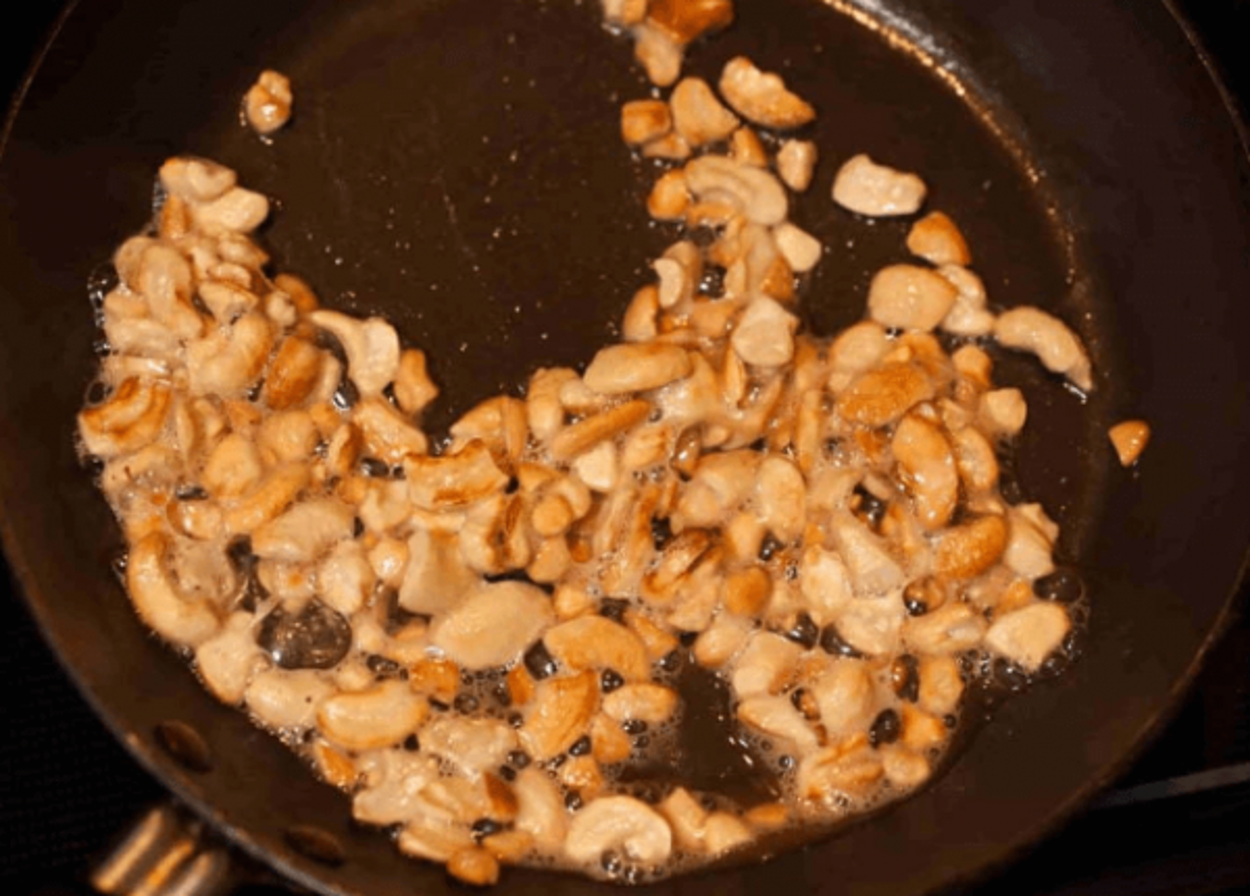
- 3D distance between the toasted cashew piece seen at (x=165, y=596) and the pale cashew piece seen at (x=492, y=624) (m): 0.064
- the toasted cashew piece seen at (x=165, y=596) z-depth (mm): 430
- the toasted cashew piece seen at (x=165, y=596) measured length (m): 0.023
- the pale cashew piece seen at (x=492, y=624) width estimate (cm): 1.6
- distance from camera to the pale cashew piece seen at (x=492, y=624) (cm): 43.6
